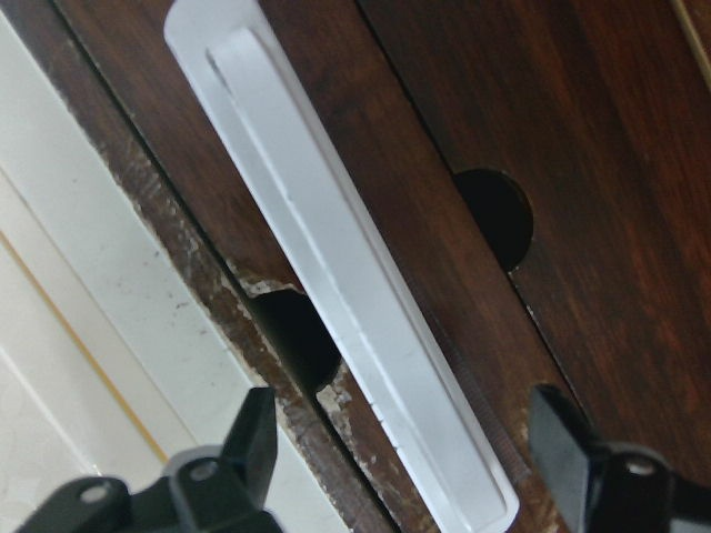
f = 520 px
Where along the depth axis is the point at column 500, row 69, counting from the camera?
=> about 17.5cm
i need the depth for the point at column 22, row 138
=> about 15.9cm
I'm trying to tell which is farther from the camera, the point at column 540, row 469 or the point at column 327, row 485.
=> the point at column 327, row 485
Depth to the point at column 220, row 235, please.
=> about 16.6cm
what is distance of the point at column 103, row 362 to the camera
=> about 17.1cm
Is distance camera to the point at column 427, row 130 smaller than 40cm?
=> yes
How long would a straight line from the point at column 540, row 469 to the point at column 22, row 138 be?
=> about 17.9cm
